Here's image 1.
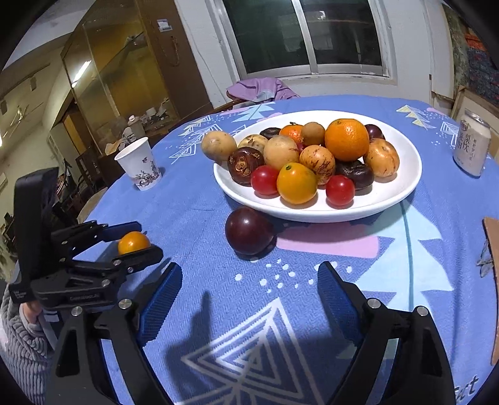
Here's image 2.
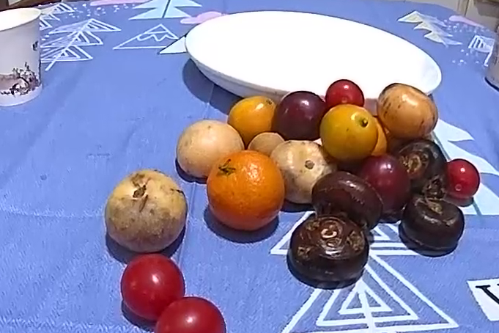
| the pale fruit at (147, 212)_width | 0.045 meters |
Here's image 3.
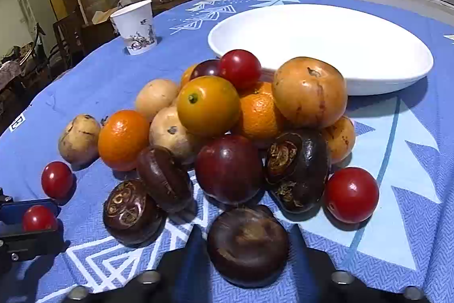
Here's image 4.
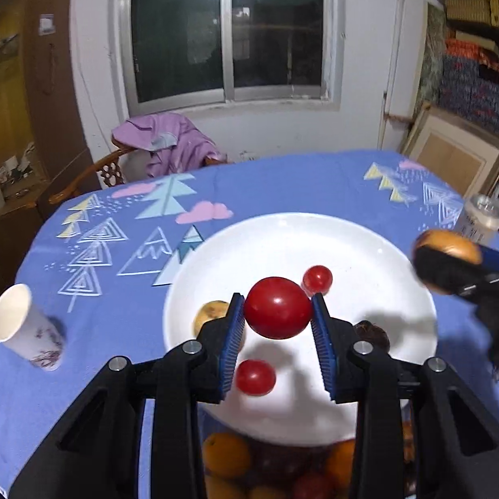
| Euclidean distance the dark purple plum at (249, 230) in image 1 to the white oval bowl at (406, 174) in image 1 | 0.177 meters |
